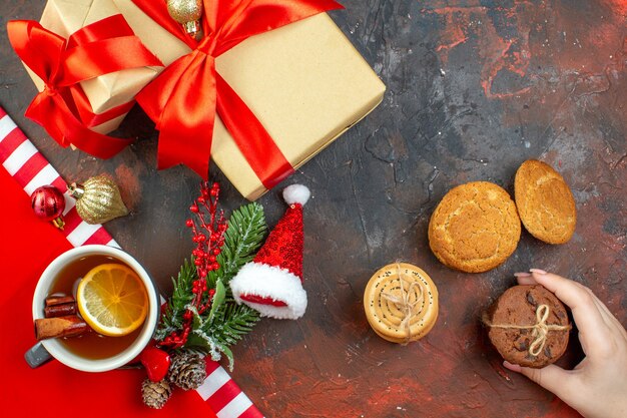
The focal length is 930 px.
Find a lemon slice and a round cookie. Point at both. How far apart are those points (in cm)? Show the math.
Lemon slice: pixel (112, 300), depth ~ 68.0 cm
Round cookie: pixel (474, 228), depth ~ 72.3 cm
Gap in the image plane ~ 27.5 cm
Depth gap = 72.3 - 68.0 = 4.3 cm
Distance = sqrt(gap in the image plane**2 + depth gap**2) = sqrt(27.5**2 + 4.3**2) = 27.8 cm
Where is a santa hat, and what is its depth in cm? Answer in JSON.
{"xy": [277, 266], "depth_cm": 69.1}
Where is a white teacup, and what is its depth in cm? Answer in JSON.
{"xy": [60, 347], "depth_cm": 65.3}
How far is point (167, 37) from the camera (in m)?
0.67
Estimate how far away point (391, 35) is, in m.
0.76
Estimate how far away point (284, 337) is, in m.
0.76
